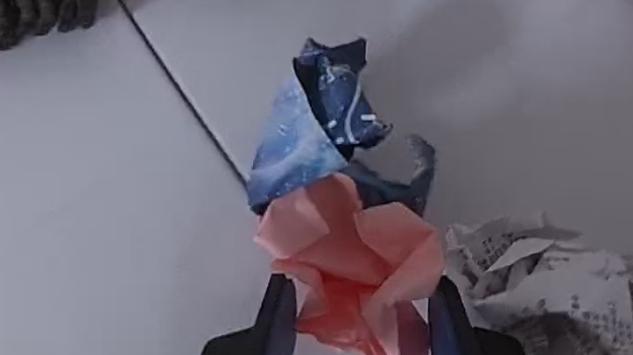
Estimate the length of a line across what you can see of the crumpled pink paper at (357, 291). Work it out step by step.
True span ≈ 3.6 cm
Endpoints: (321, 341), (415, 214)
Apparent span = √((415 - 321)² + (341 - 214)²) = 158 px
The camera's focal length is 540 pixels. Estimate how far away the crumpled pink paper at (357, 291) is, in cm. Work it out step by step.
Depth = focal length · true span / apparent span = 540 · 3.6 / 158 = 12.3 cm
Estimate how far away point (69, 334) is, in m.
0.125
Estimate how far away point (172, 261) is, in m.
0.136
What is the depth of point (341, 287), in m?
0.118
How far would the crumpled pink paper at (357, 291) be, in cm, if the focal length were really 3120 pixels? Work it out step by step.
Depth = focal length · true span / apparent span = 3120 · 3.6 / 158 = 71.1 cm
